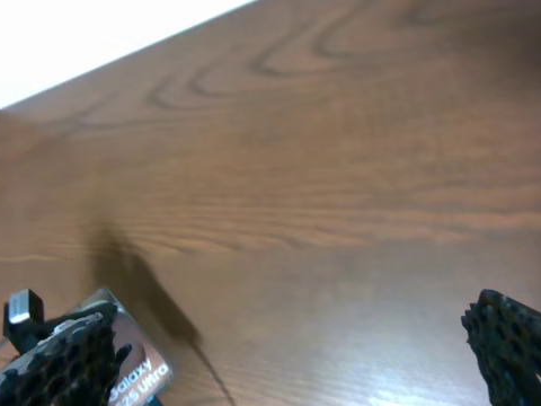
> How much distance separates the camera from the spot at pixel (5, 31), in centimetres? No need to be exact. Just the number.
59
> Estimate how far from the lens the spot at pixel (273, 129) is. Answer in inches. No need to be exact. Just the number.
19
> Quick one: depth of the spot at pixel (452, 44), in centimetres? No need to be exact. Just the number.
38
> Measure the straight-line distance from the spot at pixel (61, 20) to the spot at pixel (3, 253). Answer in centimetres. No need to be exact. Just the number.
49
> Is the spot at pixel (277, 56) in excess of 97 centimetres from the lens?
no
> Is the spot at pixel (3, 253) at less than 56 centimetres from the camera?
no
